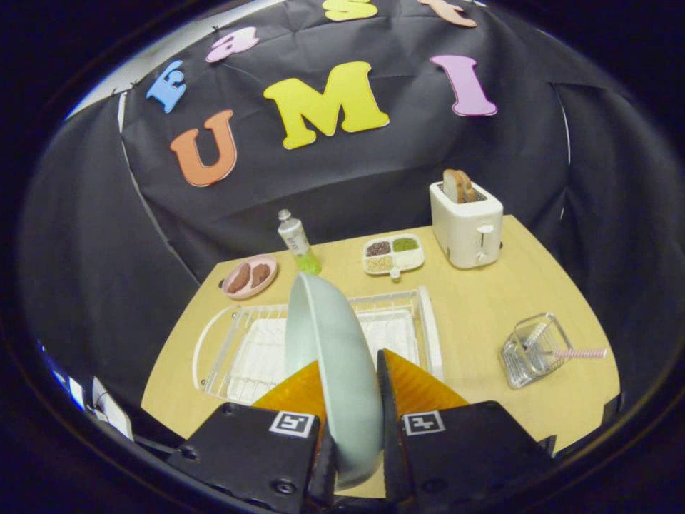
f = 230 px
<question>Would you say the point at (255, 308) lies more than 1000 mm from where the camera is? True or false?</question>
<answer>false</answer>
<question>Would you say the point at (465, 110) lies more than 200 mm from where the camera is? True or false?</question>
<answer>true</answer>
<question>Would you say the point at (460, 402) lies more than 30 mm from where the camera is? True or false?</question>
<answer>true</answer>
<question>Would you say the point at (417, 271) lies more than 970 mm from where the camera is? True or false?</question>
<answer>false</answer>
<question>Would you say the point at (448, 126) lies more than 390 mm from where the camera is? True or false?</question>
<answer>true</answer>
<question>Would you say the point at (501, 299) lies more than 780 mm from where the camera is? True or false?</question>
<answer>false</answer>
